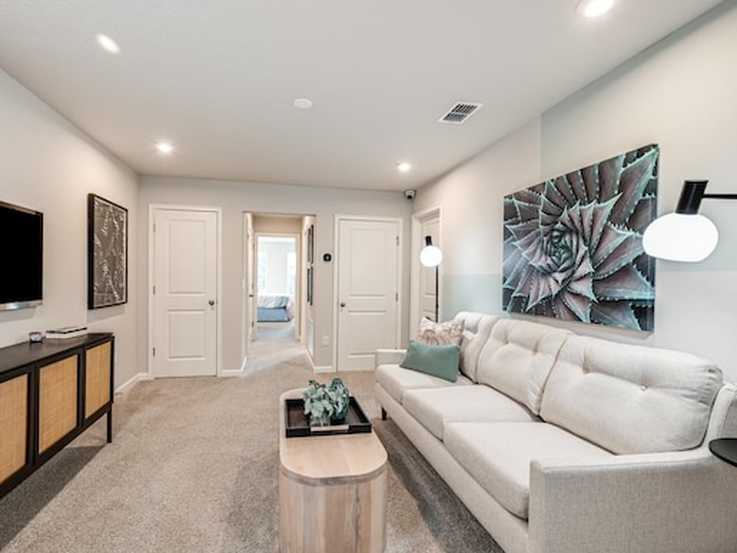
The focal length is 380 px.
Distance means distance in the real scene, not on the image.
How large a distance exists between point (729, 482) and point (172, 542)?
2.33 metres

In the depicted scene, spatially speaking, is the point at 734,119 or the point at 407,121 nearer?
the point at 734,119

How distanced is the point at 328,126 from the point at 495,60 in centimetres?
133

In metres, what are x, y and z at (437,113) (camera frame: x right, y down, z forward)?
(0.48, -1.18, 2.83)

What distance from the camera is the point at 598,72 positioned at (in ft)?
7.58

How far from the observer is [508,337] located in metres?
2.81

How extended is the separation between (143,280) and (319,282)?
212 centimetres

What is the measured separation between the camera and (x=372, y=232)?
5.23 meters

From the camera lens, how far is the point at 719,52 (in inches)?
70.3

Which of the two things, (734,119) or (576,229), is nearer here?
(734,119)

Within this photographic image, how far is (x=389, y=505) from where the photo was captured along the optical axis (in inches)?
84.3

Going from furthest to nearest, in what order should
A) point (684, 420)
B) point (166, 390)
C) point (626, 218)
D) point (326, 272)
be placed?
point (326, 272)
point (166, 390)
point (626, 218)
point (684, 420)

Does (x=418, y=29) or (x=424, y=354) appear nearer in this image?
(x=418, y=29)

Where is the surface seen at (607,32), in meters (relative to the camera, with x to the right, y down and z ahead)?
(1.14, -1.17, 1.94)

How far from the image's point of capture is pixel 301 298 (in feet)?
23.7

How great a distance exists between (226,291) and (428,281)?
256cm

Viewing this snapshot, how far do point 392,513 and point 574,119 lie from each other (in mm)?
2604

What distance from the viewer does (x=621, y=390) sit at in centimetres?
184

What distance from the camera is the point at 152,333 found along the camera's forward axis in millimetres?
4402

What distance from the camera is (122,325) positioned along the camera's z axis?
12.6 ft

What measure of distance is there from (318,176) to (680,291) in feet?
11.6

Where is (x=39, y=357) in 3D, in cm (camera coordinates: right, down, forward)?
(-174, 43, 190)

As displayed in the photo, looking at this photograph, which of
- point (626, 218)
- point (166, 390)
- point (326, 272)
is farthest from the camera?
point (326, 272)
